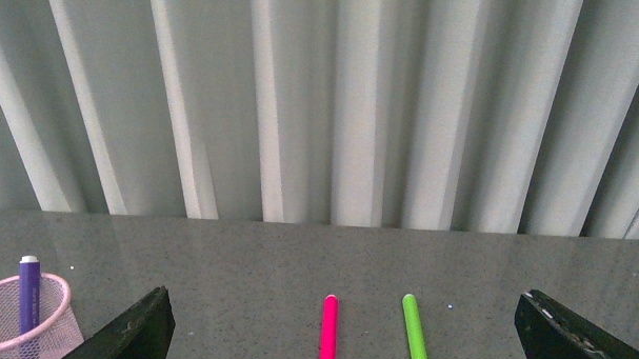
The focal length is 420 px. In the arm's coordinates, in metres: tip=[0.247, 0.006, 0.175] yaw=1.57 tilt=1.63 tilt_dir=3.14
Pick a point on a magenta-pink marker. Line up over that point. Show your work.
Magenta-pink marker: at (327, 345)
Going straight down, the gripper lands: below the picture
Offset right in the picture ≈ 0.010 m
Offset up in the picture ≈ 0.231 m
Picture right, in the arm's axes = (cos(yaw), sin(yaw)) = (cos(1.57), sin(1.57)) = (0.001, 1.000)
Picture up, in the arm's axes = (-sin(yaw), cos(yaw)) = (-1.000, 0.001)
Move = offset right × picture right + offset up × picture up = 0.010 × (0.001, 1.000) + 0.231 × (-1.000, 0.001) = (-0.231, 0.010) m
New position = tip + move = (0.247, 0.006) + (-0.231, 0.010) = (0.016, 0.016) m
Distance to move = √((-0.231)² + 0.010²) = 0.231 m
Already lined up (within 0.02 m)? 0.231 ≥ 0.02, so no
